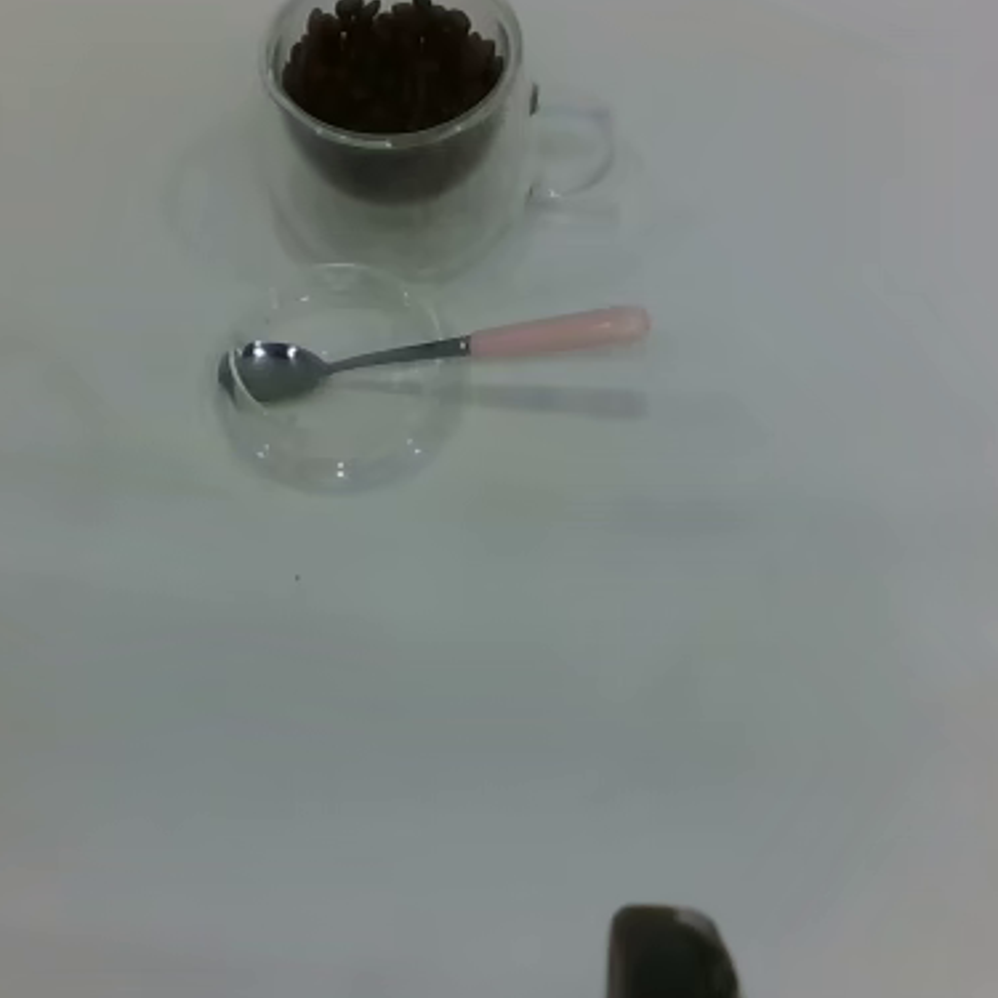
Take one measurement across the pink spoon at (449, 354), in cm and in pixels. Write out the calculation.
Physical size ≈ 14.9 cm
Endpoints: (219, 376), (643, 336)
Size in the image = √((643 - 219)² + (376 - 336)²) = 426 px
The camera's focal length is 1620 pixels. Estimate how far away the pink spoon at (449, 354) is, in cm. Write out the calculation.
Depth = focal length · physical size / size in the image = 1620 · 14.9 / 426 = 56.7 cm
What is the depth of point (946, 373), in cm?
55.9
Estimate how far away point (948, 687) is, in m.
0.50
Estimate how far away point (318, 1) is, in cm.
55.4
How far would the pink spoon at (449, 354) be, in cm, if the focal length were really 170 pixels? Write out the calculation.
Depth = focal length · physical size / size in the image = 170 · 14.9 / 426 = 5.9 cm
